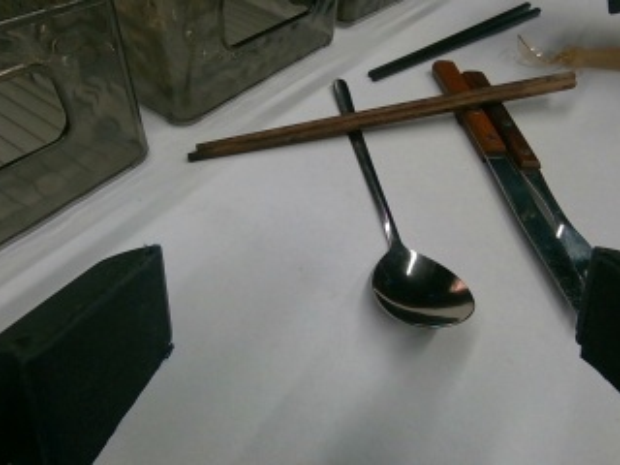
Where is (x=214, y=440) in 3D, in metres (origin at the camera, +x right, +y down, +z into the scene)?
(-0.030, 0.066, 0.134)

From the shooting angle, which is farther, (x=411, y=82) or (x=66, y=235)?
(x=411, y=82)

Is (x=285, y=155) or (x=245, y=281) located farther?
(x=285, y=155)

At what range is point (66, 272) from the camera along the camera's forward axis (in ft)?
0.554

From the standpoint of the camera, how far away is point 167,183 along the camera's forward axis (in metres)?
0.204

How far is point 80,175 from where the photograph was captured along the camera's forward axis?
185mm

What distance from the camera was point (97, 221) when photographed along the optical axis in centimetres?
18.6

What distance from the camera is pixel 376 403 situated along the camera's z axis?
0.476ft

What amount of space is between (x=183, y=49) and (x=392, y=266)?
0.468 ft

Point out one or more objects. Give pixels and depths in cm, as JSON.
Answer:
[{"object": "metal spoon", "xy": [421, 291], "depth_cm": 15.7}]

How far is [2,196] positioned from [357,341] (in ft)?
0.467

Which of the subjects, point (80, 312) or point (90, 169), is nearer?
point (80, 312)

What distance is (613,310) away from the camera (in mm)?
73

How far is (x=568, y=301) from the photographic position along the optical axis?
0.172 m

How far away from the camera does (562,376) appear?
156mm

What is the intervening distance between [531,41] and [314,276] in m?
0.314

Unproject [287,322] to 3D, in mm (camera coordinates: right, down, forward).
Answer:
(-8, 35, 163)

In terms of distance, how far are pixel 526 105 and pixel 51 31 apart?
271 millimetres
